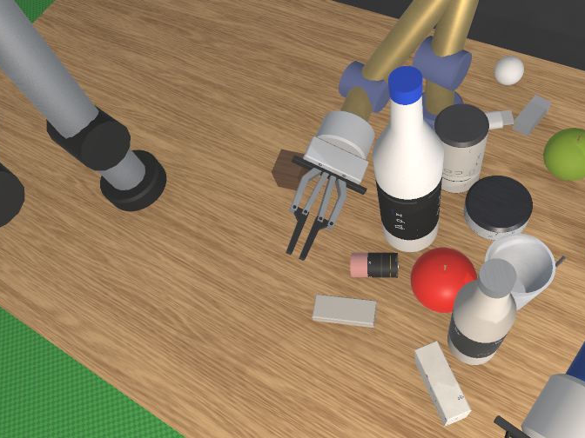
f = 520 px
If you measured from the camera, how much farther would the ball at (508, 70) be than the bottle at (408, 167)? Use centimeters. Tell me briefly.
Estimated 22.7 cm.
Tell me the distance from the viewpoint to the plug at (499, 118). Use centimeters. Tell me briefly.
Looks like 73.8 cm.
Using depth, how far is the can at (497, 207) from the bottle at (408, 167)? Use centimeters. Tell me briefly.
About 20.7 cm.
What is the distance between the camera and the spot at pixel (402, 82)? Use centimeters. Tell me briefly.
Roughly 44.5 cm.
Tell me how far into the scene the can at (497, 207) sits, measured from the camera. Use centimeters. Answer in a sentence.
It's about 65.5 cm away.
Give me the depth of the spot at pixel (568, 103). Use centimeters. Tell me briefly.
Roughly 74.0 cm from the viewpoint.
How far from the plug at (499, 118) is the ball at (508, 70)? Use centimeters. Tell me briefly.
7.4 cm or so.
From this vantage point, how far off is the spot at pixel (88, 126)? Use centimeters. Tell me briefly.
Around 67.3 cm.
